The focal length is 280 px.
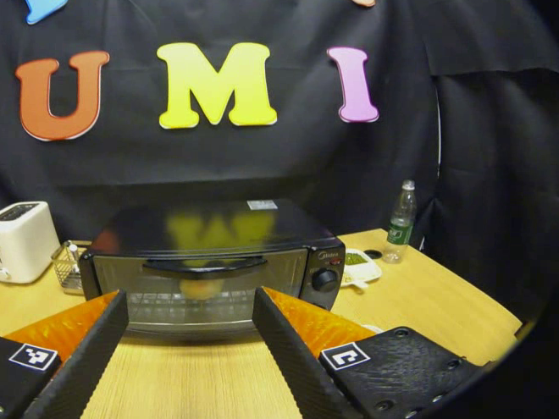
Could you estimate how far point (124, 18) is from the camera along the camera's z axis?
0.502 meters

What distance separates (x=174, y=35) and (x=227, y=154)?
43.4cm

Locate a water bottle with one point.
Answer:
(401, 210)

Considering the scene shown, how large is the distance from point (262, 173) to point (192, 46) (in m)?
0.463

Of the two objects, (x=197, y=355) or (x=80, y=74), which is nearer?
(x=197, y=355)

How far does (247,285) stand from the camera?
12.78 inches

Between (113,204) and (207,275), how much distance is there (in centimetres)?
54.3

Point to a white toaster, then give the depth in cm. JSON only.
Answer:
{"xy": [18, 240], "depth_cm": 33.9}

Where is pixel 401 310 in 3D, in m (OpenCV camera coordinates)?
(0.248, 0.216, 0.446)

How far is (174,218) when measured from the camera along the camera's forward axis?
39.5 centimetres

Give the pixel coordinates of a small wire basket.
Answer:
[69, 265]

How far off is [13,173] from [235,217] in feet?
2.344

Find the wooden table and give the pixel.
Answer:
(181, 396)

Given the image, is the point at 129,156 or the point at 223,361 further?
the point at 129,156

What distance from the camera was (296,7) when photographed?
666 millimetres

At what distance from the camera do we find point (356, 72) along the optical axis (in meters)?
0.764

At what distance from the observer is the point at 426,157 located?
0.935m

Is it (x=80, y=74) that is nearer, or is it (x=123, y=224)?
(x=123, y=224)

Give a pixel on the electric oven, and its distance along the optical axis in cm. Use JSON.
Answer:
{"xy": [211, 265], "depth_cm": 27.4}

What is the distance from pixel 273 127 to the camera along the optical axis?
73.3cm

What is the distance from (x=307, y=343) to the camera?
9.8 cm

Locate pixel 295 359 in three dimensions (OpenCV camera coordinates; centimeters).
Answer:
(1.1, 6.6, 9.1)

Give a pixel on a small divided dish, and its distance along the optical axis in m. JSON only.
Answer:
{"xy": [357, 265], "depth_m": 0.578}
